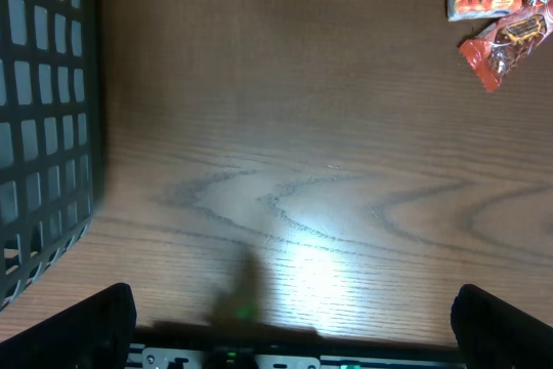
Query: Which way must you shift to be aligned with the red snack packet at (493, 51): left or right?
Result: right
Query: What vertical correction in the tool frame aligns the tool tip with the red snack packet at (493, 51)? Roughly is fine.
Result: 5 centimetres up
Query: Estimate the distance between the camera and the red snack packet at (493, 51). Roughly is fine.
Result: 30 centimetres
